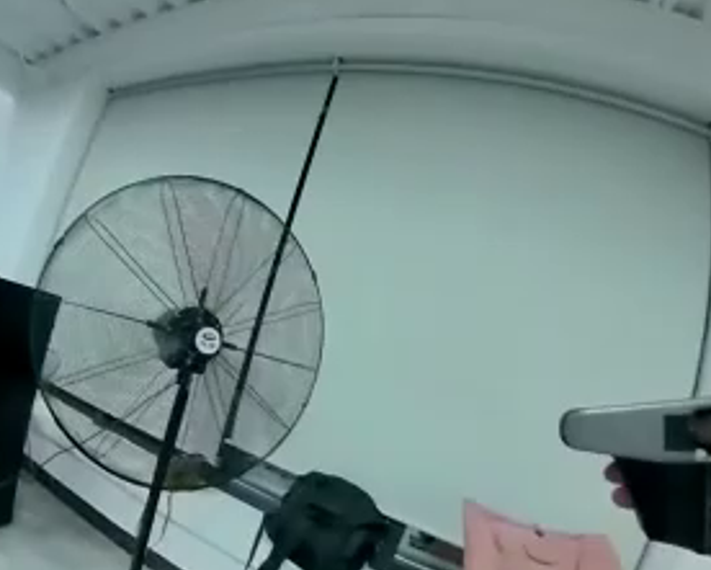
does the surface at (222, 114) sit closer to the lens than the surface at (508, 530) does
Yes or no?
no
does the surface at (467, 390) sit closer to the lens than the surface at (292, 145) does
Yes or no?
yes
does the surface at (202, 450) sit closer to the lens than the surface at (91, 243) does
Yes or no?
no
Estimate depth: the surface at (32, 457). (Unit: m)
1.68 metres
